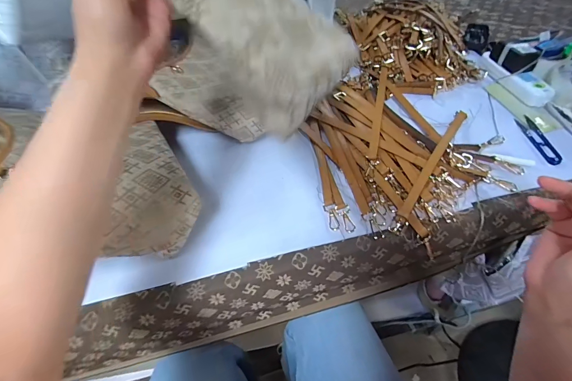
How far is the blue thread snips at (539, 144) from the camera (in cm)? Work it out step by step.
Opposite edges: (524, 116), (561, 162)
Physical size ≈ 10.2 cm
Apparent size = √((561 − 524)² + (162 − 116)²) = 59 px
Focal length ≈ 310 px
Distance from the camera = focal length × physical size / apparent size = 310 × 10.2 / 59 = 53.6 cm
